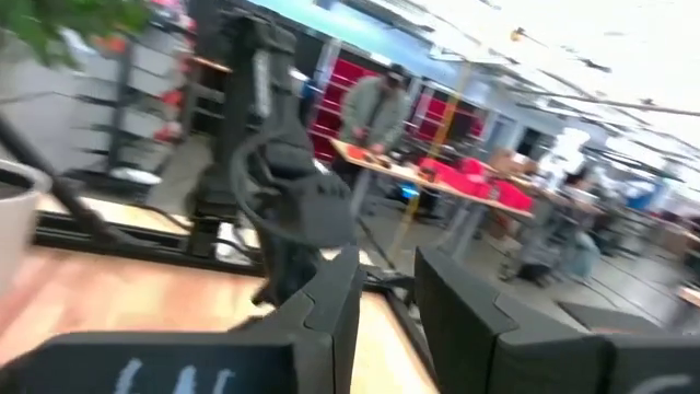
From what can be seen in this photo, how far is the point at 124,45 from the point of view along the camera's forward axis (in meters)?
2.09

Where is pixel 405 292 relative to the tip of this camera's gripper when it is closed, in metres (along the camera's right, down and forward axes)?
(0.098, 0.172, 0.610)

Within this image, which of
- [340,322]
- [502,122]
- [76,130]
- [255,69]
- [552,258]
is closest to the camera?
[340,322]

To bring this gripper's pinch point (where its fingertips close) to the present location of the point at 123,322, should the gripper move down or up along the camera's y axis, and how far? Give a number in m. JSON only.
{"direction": "down", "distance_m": 0.133}

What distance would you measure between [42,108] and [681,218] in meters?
6.79

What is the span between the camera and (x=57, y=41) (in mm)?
342

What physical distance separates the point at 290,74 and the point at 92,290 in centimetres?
38.2

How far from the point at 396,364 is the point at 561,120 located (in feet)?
17.88

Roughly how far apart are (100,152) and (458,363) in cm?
274.5

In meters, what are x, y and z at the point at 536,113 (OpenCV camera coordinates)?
(2.602, -1.205, 4.965)

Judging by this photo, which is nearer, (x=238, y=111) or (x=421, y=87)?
(x=238, y=111)

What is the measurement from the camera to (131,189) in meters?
2.42

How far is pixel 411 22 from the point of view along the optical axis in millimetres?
4653

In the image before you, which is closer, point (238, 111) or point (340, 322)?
point (340, 322)

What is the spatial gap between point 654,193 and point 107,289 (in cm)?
585.6

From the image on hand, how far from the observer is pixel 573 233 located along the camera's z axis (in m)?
3.33

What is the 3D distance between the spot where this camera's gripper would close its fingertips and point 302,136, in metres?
0.34

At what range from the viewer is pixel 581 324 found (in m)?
2.98

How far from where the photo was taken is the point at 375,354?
21.21 inches

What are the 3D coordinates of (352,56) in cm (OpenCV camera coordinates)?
(1.3, -157.7, 392.0)

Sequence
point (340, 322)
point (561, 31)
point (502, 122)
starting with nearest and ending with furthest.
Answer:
point (340, 322) → point (561, 31) → point (502, 122)

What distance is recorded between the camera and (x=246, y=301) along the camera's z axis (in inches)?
21.57

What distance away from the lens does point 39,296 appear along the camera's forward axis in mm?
424

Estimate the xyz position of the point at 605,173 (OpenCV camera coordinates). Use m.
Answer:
(3.448, -0.346, 4.779)

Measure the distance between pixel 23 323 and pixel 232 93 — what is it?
367 millimetres

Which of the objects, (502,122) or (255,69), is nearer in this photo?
(255,69)

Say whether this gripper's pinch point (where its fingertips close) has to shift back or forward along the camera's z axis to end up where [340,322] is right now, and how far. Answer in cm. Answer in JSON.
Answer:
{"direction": "back", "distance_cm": 4.4}
